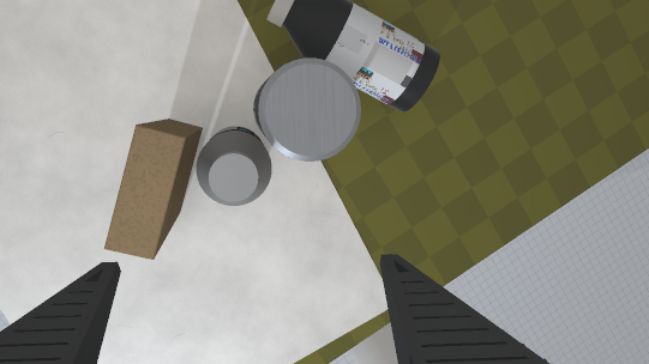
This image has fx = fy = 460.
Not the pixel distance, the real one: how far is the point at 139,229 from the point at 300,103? Approx. 12.4 cm.
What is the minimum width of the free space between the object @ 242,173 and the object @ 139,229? Approx. 0.7 cm.
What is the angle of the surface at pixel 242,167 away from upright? Approx. 90°.
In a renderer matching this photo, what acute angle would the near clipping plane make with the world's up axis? Approx. 76°.
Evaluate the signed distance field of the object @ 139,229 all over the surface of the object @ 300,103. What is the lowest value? Approx. 4.5 cm.
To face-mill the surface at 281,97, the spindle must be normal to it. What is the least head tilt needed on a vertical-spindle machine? Approx. 0°.
